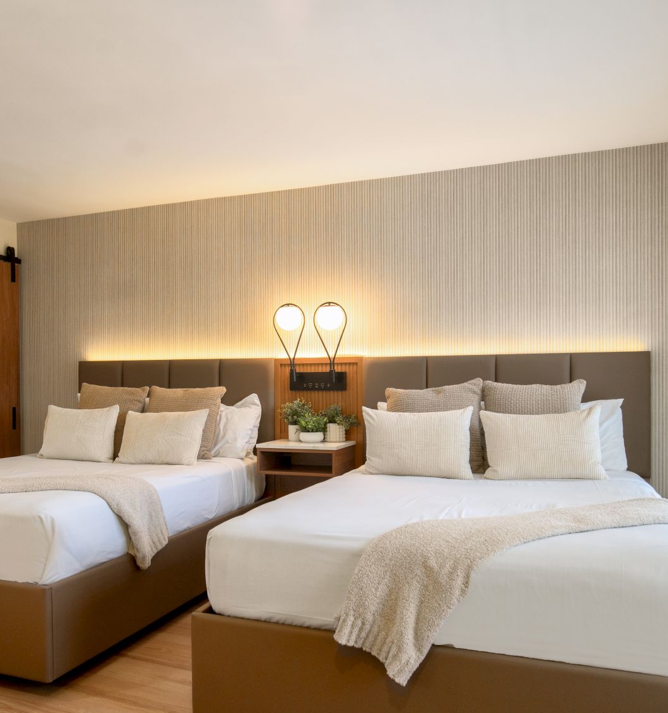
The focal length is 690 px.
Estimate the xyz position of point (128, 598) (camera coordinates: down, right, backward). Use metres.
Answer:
(1.02, -0.87, -2.84)

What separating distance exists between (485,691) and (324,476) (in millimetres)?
2342

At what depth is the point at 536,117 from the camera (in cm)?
353

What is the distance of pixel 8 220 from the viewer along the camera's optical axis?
5348 mm

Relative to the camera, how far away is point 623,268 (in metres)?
4.04

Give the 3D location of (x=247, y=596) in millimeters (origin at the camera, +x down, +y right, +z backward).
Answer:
(748, -270, -2118)

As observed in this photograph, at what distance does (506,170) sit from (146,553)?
301cm

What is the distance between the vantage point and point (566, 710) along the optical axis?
1.78 metres

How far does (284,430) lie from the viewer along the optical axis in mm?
4652

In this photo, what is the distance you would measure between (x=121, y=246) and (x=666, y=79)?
3633 mm

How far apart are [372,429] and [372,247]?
4.73ft

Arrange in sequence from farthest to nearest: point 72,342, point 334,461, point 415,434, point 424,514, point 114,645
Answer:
point 72,342
point 334,461
point 415,434
point 114,645
point 424,514

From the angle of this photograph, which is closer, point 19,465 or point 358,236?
point 19,465

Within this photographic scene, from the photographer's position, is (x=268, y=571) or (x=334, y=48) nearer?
(x=268, y=571)

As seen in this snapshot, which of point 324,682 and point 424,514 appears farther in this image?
point 424,514

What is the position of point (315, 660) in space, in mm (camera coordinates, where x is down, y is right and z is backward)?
(896, -55, -2004)

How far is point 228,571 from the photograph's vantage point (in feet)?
7.07

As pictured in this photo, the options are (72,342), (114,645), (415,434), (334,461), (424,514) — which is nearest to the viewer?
(424,514)

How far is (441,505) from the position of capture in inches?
102

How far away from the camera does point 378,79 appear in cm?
304

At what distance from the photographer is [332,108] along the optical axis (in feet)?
11.0

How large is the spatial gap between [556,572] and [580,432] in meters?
1.60

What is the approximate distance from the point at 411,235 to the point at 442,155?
0.56 meters
